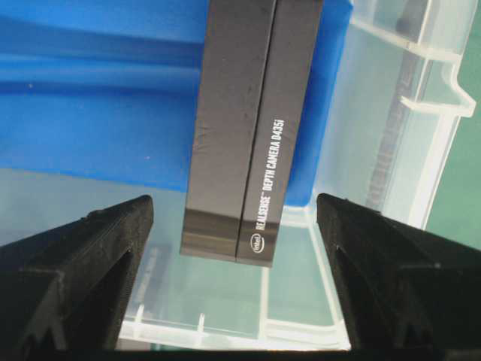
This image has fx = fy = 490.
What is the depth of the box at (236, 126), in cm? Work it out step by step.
Actual size ≈ 5.2 cm
Edge pixels: (196, 121), (298, 134)
Apparent size = √((298 - 196)² + (134 - 121)²) = 103 px
Distance from the camera = focal length · actual size / apparent size = 490 · 5.2 / 103 = 24.7 cm
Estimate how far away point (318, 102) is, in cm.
32.5
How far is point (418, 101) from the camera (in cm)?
19.1
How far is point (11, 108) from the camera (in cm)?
34.2
